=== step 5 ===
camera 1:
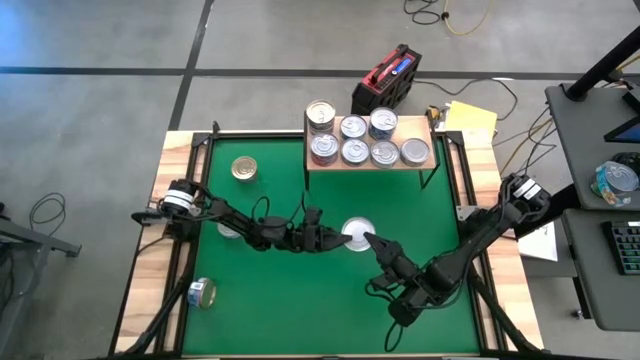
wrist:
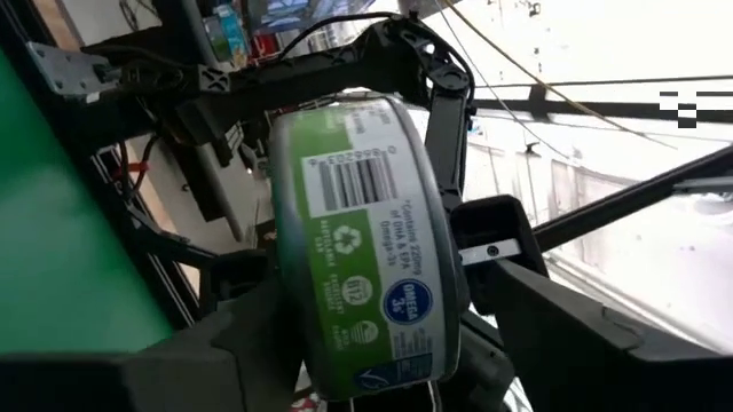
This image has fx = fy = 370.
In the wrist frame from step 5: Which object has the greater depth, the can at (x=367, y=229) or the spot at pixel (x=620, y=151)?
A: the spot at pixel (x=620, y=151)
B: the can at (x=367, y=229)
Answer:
A
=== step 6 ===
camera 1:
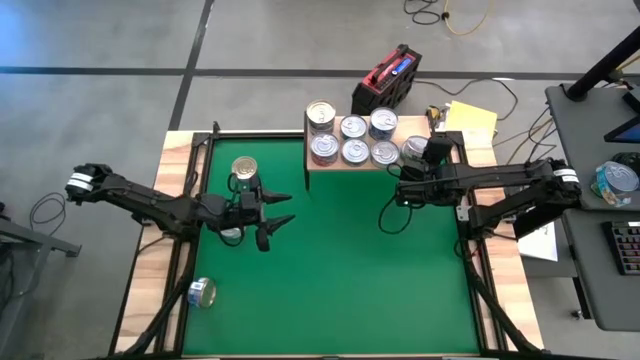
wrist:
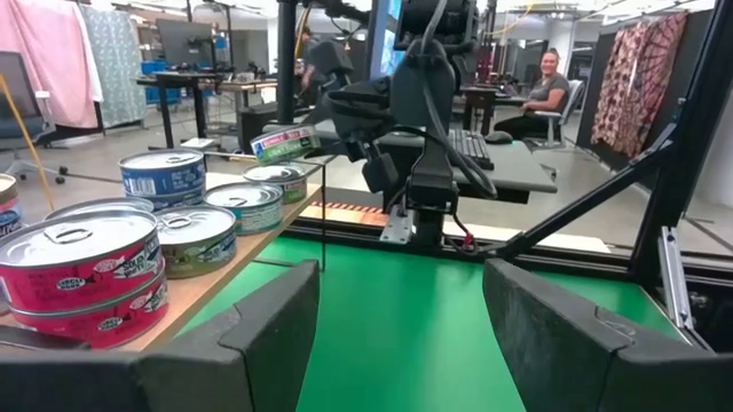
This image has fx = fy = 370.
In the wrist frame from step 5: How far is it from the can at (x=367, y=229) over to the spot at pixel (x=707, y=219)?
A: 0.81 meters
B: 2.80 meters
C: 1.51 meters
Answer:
B
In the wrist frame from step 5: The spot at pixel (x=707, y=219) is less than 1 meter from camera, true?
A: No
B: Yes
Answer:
A
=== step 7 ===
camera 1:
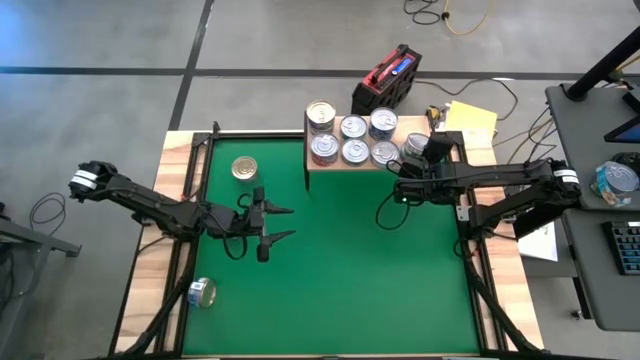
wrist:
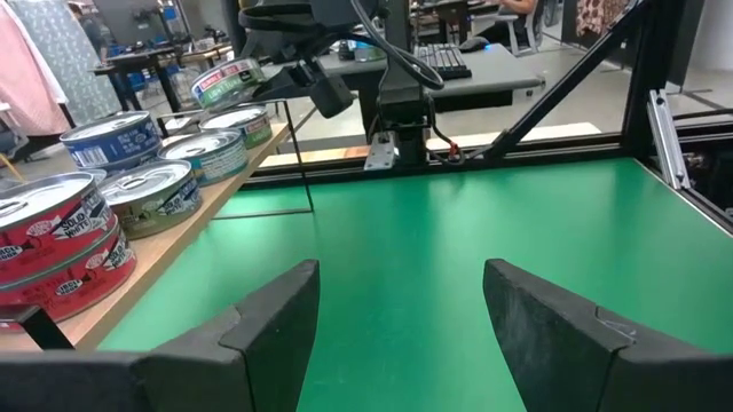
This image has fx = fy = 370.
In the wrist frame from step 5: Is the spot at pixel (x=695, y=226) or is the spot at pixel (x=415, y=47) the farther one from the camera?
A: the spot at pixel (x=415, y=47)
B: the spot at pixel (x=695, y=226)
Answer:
B
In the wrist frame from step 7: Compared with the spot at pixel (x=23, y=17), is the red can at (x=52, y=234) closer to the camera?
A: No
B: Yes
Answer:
B
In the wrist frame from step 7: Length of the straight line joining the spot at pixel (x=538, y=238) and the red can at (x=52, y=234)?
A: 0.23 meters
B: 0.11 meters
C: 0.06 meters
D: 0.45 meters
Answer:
D
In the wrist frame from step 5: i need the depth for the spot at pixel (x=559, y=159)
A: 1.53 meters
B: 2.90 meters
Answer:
B
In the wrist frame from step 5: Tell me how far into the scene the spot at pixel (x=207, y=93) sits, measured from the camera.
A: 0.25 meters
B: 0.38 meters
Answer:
B
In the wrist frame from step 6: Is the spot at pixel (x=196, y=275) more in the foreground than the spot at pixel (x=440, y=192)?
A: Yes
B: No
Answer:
A
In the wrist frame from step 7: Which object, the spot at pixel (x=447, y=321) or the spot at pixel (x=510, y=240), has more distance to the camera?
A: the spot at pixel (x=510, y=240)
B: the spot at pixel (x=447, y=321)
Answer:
A
